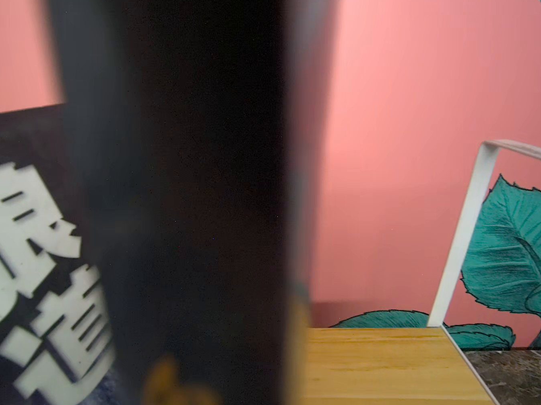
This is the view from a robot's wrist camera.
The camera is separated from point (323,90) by 333 millimeters.
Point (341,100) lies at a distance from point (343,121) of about 24 millimeters.
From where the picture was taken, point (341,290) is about 446 millimeters away.
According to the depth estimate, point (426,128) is 362 millimeters from the camera.
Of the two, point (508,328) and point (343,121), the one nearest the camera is point (343,121).
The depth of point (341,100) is 340 millimeters.
